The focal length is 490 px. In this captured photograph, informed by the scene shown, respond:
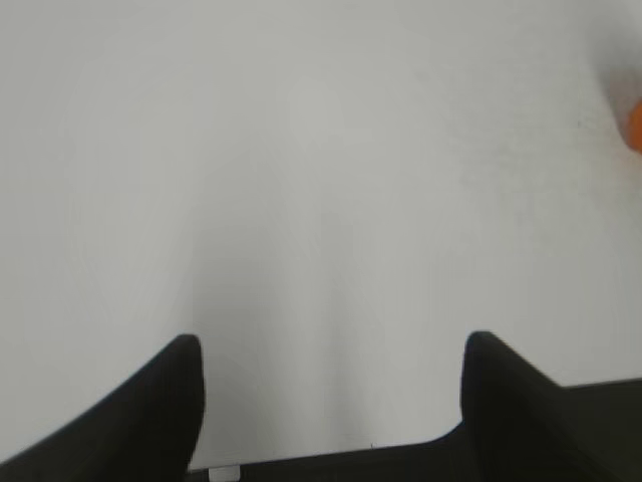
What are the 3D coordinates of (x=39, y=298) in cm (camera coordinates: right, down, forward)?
(-21.9, 5.7, 38.7)

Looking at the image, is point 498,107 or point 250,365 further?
point 498,107

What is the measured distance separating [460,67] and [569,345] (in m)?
0.28

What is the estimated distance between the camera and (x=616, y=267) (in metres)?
0.38

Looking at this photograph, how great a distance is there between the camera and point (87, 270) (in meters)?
0.40

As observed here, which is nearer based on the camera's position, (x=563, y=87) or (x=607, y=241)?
(x=607, y=241)

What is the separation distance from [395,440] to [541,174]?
0.818ft

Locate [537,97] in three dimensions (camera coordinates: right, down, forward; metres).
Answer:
(0.201, -0.118, 0.463)

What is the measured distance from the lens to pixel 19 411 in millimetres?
345

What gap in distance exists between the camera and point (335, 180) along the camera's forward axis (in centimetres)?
42.9

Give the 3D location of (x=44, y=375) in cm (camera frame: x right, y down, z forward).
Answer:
(-19.8, 10.8, 35.7)

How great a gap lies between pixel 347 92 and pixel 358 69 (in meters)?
0.03

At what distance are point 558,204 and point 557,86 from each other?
133 millimetres

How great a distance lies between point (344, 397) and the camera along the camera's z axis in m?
0.34

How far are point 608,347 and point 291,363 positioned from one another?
0.22 meters

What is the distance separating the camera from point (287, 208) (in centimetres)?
41.7

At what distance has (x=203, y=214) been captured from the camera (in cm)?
41.8

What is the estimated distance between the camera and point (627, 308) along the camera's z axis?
0.36 m

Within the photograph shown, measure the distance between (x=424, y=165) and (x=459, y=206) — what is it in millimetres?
49

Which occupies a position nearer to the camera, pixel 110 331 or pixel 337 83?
pixel 110 331

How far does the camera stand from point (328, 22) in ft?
1.73
